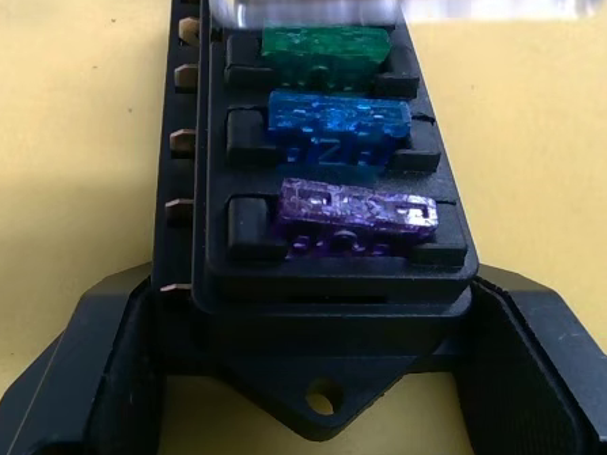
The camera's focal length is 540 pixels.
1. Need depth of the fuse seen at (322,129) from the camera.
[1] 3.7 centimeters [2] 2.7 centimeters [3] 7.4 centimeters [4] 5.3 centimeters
[3] 7.4 centimeters
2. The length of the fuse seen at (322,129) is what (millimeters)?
20 millimeters.
